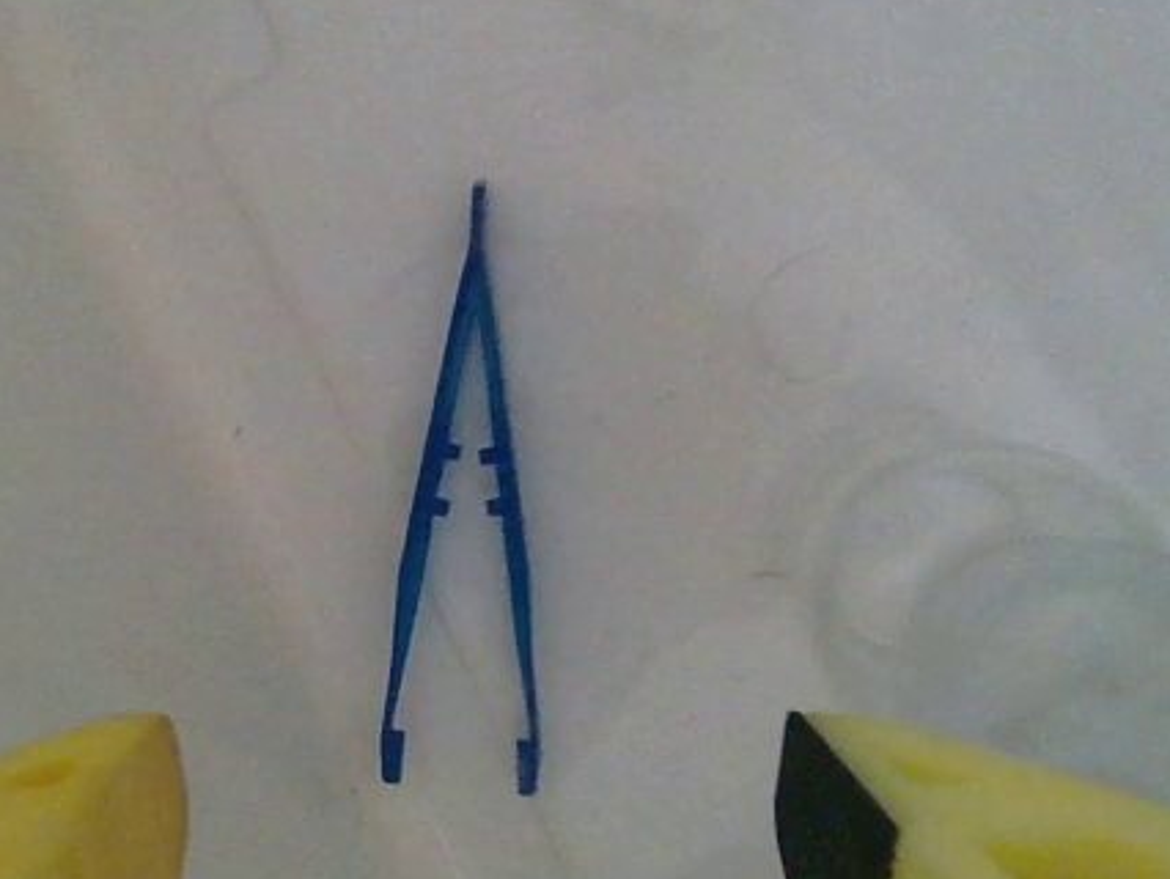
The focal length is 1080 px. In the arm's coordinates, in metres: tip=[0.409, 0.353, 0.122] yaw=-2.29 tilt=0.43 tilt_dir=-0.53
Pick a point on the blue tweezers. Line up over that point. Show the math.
Blue tweezers: at (473, 306)
Going straight down, the gripper lands at: (527, 536)
Error right in the image: about -0.009 m
Error up in the image: about 0.042 m
Image right, in the arm's axes = (cos(yaw), sin(yaw)) = (cos(-2.29), sin(-2.29)) = (-0.659, -0.752)
Image up, in the arm's axes = (-sin(yaw), cos(yaw)) = (0.752, -0.659)
Move = error right * image right + error up * image up = -0.009 * (-0.659, -0.752) + 0.042 * (0.752, -0.659) = (0.038, -0.021) m
Target = tip + move = (0.409, 0.353) + (0.038, -0.021) = (0.447, 0.332) m
Length of the move = sqrt(0.038^2 + (-0.021)^2) = 0.043 m
Lined up to begin with (within 0.02 m)? 0.043 >= 0.02, so no
